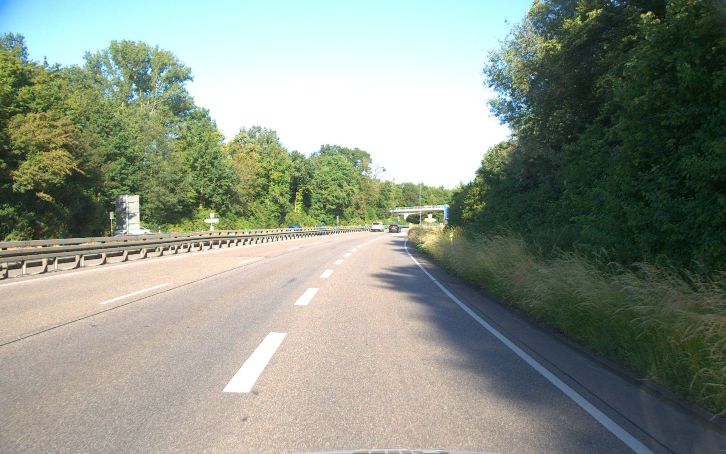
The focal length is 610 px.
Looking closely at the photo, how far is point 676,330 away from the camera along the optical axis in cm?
564

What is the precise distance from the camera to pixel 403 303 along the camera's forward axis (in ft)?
39.9

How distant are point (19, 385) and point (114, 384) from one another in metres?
0.87

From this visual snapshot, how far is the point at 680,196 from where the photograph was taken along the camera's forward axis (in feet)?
38.5

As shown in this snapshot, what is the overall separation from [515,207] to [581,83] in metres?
6.55

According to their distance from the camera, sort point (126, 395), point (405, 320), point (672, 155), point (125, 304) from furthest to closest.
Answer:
point (672, 155) → point (125, 304) → point (405, 320) → point (126, 395)

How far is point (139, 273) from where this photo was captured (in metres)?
18.4

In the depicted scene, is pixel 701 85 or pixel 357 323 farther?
pixel 701 85

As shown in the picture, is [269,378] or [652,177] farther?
[652,177]

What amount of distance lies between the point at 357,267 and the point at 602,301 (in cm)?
1568

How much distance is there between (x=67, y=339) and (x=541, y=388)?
6.04 m

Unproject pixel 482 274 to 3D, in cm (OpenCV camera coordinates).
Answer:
(261, 112, 1405)

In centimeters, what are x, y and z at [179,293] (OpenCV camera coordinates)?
(-416, 146, 1339)

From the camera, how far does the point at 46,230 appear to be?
46.2 meters

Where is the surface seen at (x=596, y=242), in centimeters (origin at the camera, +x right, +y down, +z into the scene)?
(642, 52, 1723)

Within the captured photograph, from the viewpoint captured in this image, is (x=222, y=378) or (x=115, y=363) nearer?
(x=222, y=378)

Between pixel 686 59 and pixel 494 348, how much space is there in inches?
295

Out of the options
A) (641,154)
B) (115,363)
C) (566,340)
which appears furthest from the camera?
(641,154)

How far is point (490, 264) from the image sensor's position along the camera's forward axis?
11.4 metres

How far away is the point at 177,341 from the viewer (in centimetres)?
796

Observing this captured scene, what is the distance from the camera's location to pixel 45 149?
143 feet

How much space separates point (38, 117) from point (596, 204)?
4376cm

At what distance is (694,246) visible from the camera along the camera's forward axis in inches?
467
